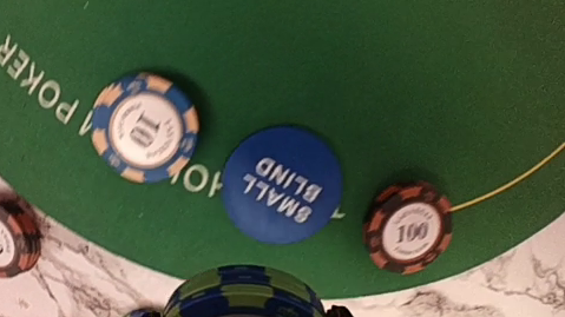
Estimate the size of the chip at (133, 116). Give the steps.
Actual span ≈ 4.2 cm
Edges: (105, 88), (183, 166)
Span in the image = sqrt((183 - 105)^2 + (166 - 88)^2) = 110 px
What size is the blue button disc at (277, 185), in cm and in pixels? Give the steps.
Actual span ≈ 4.7 cm
Edges: (223, 185), (341, 185)
Span in the image = 341 - 223 = 118 px
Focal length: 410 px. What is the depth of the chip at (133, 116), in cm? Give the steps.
Distance = focal length * actual span / span in the image = 410 * 4.2 / 110 = 15.7 cm
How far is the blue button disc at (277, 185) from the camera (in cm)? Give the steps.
Distance = focal length * actual span / span in the image = 410 * 4.7 / 118 = 16.3 cm
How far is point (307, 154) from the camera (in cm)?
15.7
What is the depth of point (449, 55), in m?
0.15
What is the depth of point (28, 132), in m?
0.16
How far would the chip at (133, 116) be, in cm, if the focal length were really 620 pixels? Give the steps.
Distance = focal length * actual span / span in the image = 620 * 4.2 / 110 = 23.7 cm
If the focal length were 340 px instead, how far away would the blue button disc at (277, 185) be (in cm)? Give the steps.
Distance = focal length * actual span / span in the image = 340 * 4.7 / 118 = 13.5 cm
